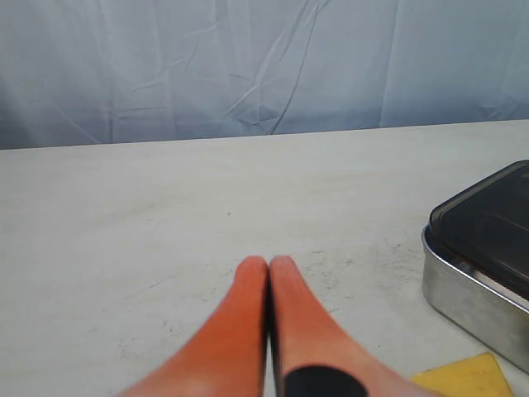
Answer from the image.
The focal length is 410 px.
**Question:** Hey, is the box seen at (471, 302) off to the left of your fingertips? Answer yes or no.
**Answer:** No.

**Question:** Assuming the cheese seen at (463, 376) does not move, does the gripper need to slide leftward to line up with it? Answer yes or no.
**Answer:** No.

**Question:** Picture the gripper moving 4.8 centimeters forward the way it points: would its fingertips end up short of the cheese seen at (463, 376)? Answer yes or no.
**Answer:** Yes.

